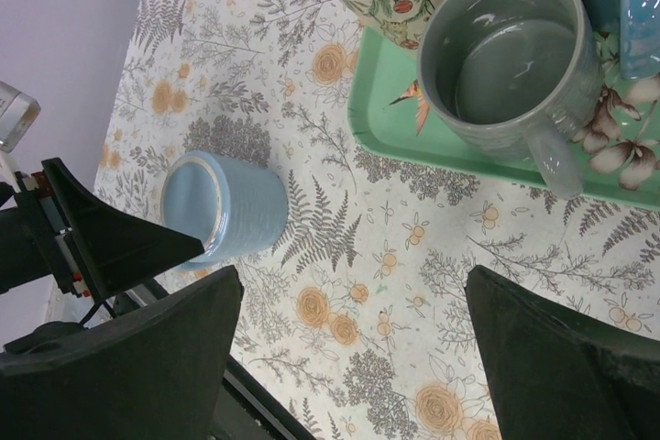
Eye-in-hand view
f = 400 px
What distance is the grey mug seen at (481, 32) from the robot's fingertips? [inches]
8.7 inches
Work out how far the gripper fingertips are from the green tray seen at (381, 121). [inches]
9.0 inches
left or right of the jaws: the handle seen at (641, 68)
Right
